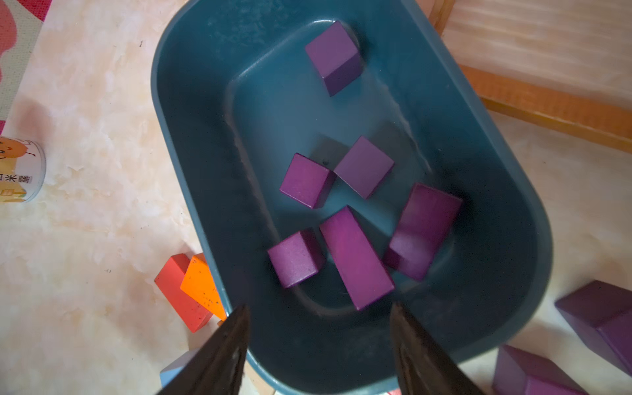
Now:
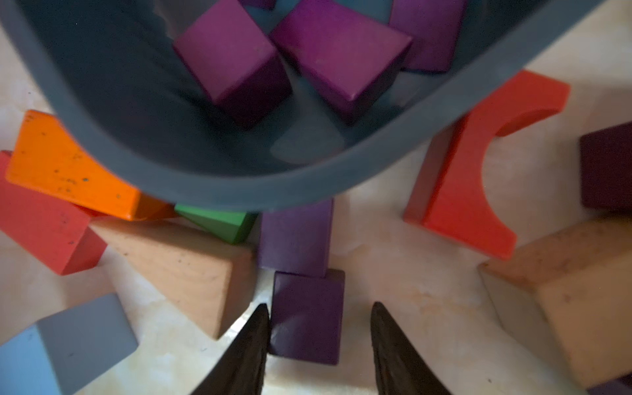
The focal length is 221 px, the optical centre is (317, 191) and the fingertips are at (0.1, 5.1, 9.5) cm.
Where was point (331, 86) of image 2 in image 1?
[347, 292]
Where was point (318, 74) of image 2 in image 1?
[340, 275]
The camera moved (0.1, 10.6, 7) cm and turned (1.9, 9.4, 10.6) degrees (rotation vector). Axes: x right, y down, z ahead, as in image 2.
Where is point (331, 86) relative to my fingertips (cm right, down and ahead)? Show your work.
In image 1: (347, 292)
Lens distortion: small, but non-square pixels can throw off triangulation
Depth by eye ≈ 8.7 cm
Right of the camera ≈ 0.6 cm
Down from the camera ≈ -3.8 cm
Offset = (right, down, depth) - fingertips = (0.6, -3.8, 8.7) - (0.1, 5.1, 9.5) = (0.5, -8.9, -0.8) cm
Would the fingertips close on that exact spot? no
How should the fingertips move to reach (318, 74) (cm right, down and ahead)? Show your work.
In image 1: (340, 275)
Lens distortion: small, but non-square pixels can throw off triangulation
Depth by eye ≈ 9.0 cm
Right of the camera ≈ 0.1 cm
Down from the camera ≈ -4.4 cm
Offset = (right, down, depth) - fingertips = (0.1, -4.4, 9.0) - (0.1, 5.1, 9.5) = (0.0, -9.5, -0.5) cm
Would the fingertips close on that exact spot? no
